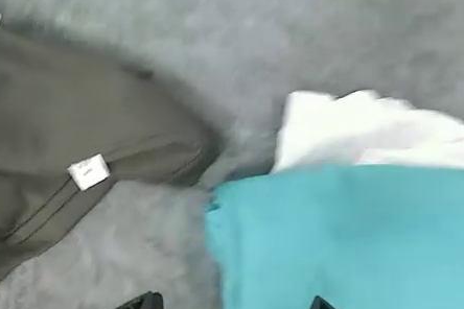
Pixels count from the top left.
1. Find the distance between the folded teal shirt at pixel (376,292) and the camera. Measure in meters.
I'd estimate 0.240 meters.
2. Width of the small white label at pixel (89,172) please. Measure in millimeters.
Looks like 18 millimeters.
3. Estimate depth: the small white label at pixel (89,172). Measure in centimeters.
Its depth is about 24.1 centimeters.
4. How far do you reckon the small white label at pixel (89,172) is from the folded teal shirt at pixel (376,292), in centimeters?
15.7 centimeters
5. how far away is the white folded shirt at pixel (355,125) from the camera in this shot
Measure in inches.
About 9.9 inches.
